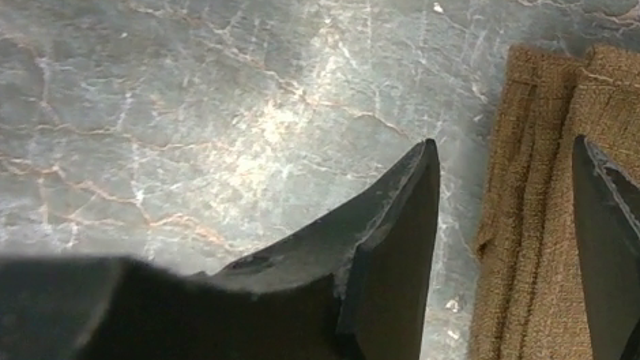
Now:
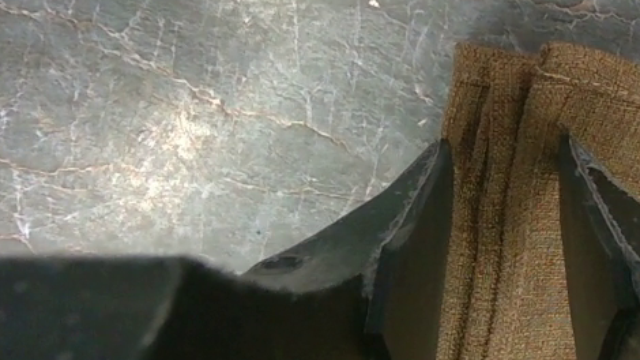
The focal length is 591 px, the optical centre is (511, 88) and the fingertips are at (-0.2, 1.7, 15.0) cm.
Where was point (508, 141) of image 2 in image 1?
[552, 136]
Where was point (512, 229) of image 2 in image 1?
[554, 219]
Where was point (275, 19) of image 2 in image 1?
[352, 21]
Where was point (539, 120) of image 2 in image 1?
[583, 118]
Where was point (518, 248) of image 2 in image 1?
[558, 237]
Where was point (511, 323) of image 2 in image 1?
[550, 307]
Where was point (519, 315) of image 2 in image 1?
[558, 301]
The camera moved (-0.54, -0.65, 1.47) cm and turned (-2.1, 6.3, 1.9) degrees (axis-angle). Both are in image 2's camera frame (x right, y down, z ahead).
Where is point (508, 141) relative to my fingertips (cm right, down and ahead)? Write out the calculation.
Same point in image 1: (552, 136)
Lens distortion: small
Without the rotation = (552, 136) rotated by (2.1, -6.3, -1.9) degrees = (488, 114)
Disparity in y = 114 − 141 = -27 px
Pixels from centre = 114 − 88 = 26 px
Depth = (focal length × move down − pixels from centre × move ahead) / disparity = (591 × (-0.65) − 26 × 1.47) / (-27) = (-384.15 − 38.22) / (-27) = -422.37 / (-27) = 15.6 cm
Right of the camera = (x − centre x) × depth / focal length = (508 − 511) × 15.6 / 591 = -0.1 cm
Down from the camera = (y − centre y) × depth / focal length = (141 − 88) × 15.6 / 591 = 1.4 cm
Offset = (right, down, depth) − fingertips = (-0.1, 1.4, 15.6) − (-0.2, 1.7, 15.0) = (0.1, -0.3, 0.6) cm
Between the fingers? maybe
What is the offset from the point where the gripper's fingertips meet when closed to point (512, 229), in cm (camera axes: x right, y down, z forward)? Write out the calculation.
Same point in image 1: (554, 219)
Lens distortion: small
Without the rotation = (554, 219) rotated by (2.1, -6.3, -1.9) degrees = (493, 196)
Disparity in y = 196 − 229 = -33 px
Pixels from centre = 196 − 88 = 108 px
Depth = (focal length × move down − pixels from centre × move ahead) / disparity = (591 × (-0.65) − 108 × 1.47) / (-33) = (-384.15 − 158.76) / (-33) = -542.91 / (-33) = 16.5 cm
Right of the camera = (x − centre x) × depth / focal length = (512 − 511) × 16.5 / 591 = 0.0 cm
Down from the camera = (y − centre y) × depth / focal length = (229 − 88) × 16.5 / 591 = 3.9 cm
Offset = (right, down, depth) − fingertips = (0.0, 3.9, 16.5) − (-0.2, 1.7, 15.0) = (0.2, 2.2, 1.5) cm
Between the fingers? no
